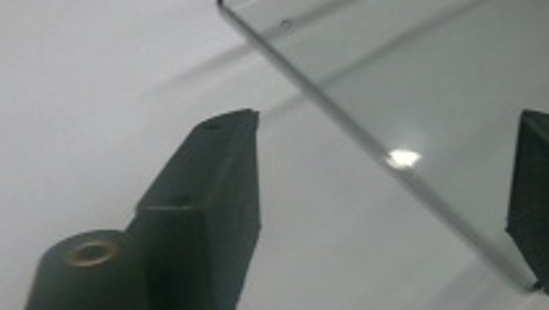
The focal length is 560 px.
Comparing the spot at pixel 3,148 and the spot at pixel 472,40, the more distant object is the spot at pixel 472,40.
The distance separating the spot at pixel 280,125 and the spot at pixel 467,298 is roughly 88 millimetres.
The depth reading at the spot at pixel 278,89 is 215 millimetres.
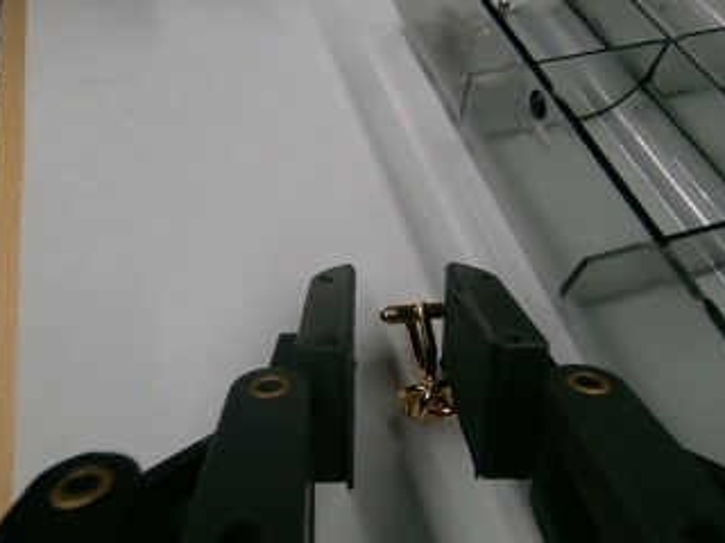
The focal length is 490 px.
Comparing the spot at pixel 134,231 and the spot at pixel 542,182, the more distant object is the spot at pixel 134,231.
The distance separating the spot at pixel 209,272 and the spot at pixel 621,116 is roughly 131 millimetres.
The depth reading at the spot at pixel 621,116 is 152 millimetres.
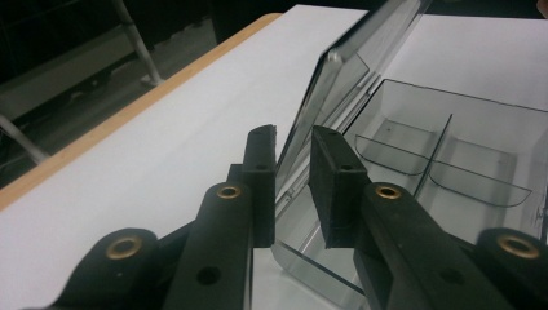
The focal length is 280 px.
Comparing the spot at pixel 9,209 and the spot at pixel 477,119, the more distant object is the spot at pixel 9,209.
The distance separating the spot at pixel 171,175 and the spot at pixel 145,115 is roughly 123 millimetres.
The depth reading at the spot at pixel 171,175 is 271 millimetres.
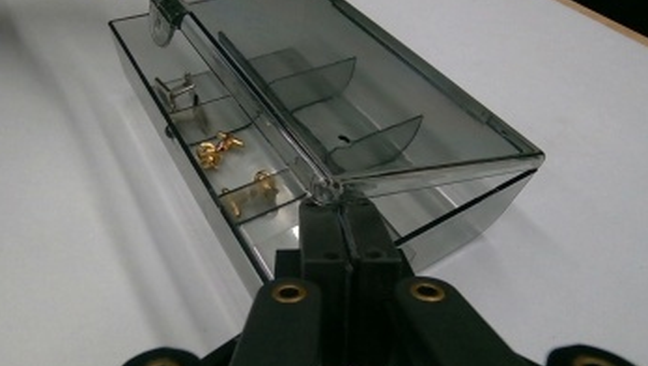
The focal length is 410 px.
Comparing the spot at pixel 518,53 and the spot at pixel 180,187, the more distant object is the spot at pixel 518,53.
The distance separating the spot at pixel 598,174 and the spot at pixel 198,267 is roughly 227 millimetres.
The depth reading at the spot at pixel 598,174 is 242 millimetres.
